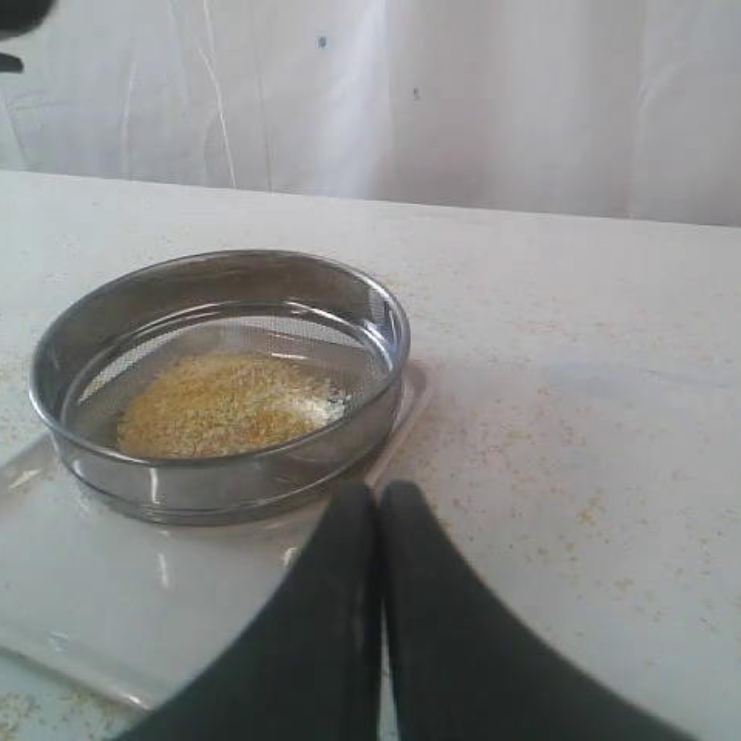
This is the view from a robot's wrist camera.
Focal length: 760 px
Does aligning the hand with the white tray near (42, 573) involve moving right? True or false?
false
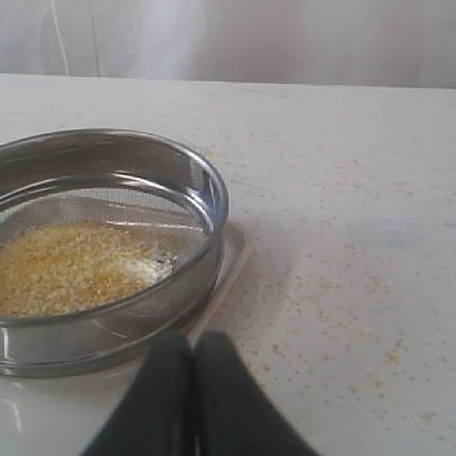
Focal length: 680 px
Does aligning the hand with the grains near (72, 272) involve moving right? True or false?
false
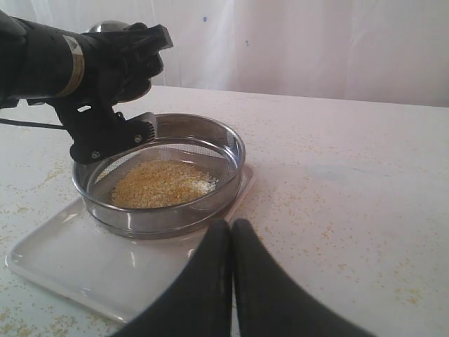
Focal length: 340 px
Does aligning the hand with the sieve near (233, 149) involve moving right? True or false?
true
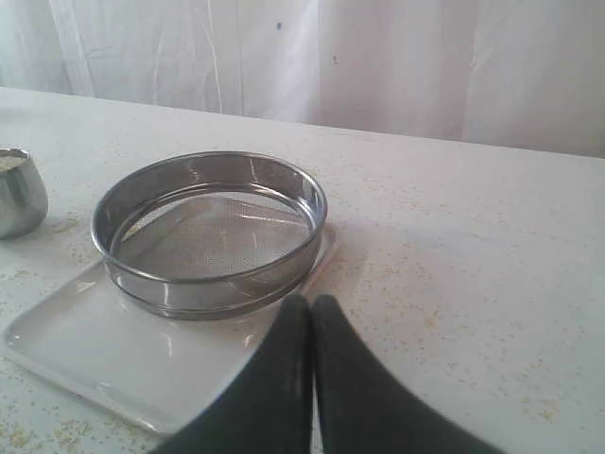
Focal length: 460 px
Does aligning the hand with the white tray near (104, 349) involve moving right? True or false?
false
